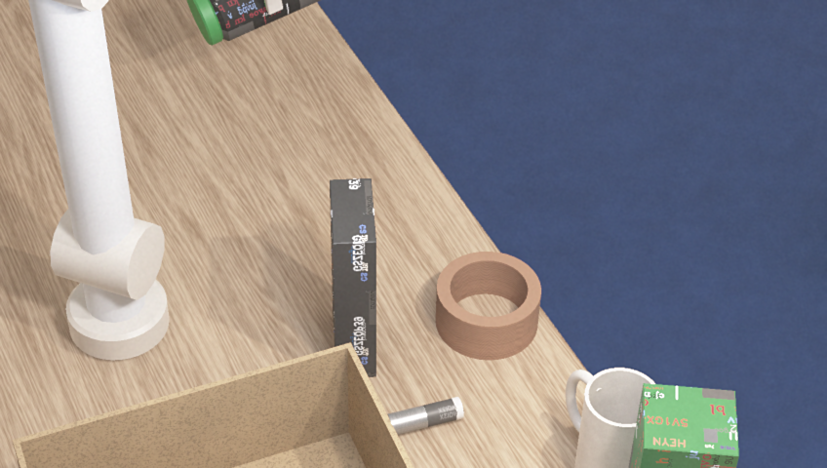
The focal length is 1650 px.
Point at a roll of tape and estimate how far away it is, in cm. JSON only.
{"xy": [482, 329], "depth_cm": 156.8}
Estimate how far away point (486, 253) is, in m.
1.635
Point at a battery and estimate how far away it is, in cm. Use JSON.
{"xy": [426, 415], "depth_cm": 152.3}
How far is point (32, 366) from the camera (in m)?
1.583
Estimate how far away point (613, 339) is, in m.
2.601
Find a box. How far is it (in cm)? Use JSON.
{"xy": [354, 268], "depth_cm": 147.4}
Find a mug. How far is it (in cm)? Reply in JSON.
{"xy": [612, 405], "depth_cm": 147.3}
